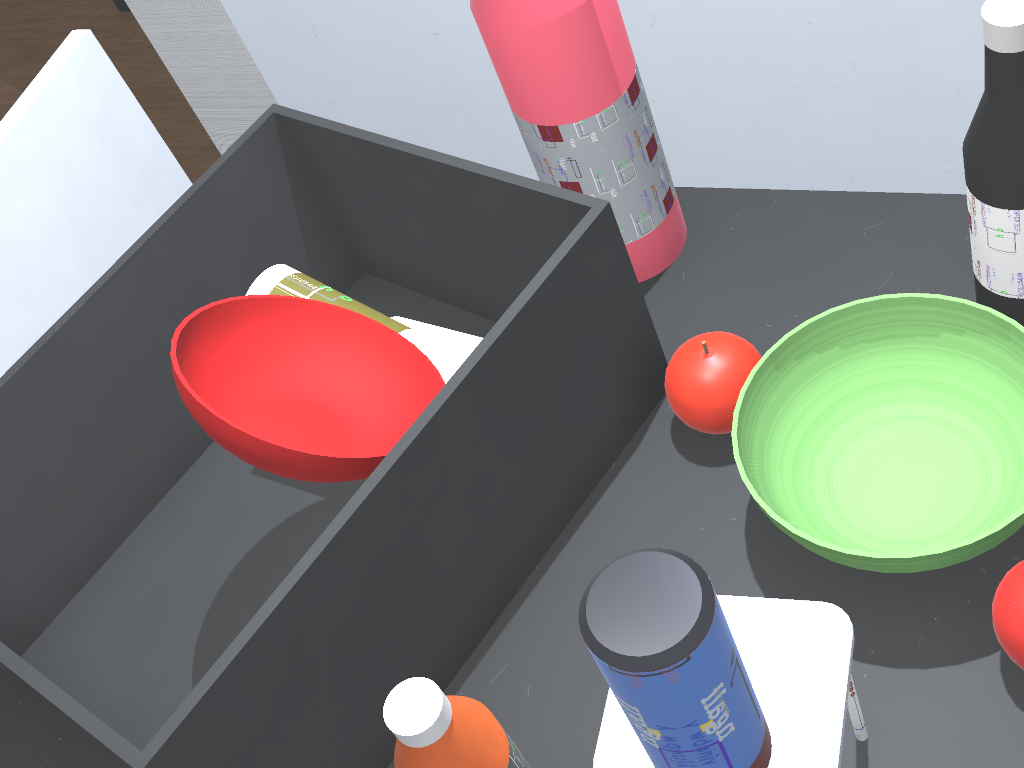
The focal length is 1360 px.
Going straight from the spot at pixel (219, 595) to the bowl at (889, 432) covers 17.8 in.
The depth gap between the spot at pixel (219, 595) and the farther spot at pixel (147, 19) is 50.9 in.
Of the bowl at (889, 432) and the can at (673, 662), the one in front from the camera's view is the can.
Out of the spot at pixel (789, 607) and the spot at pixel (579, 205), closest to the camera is the spot at pixel (789, 607).
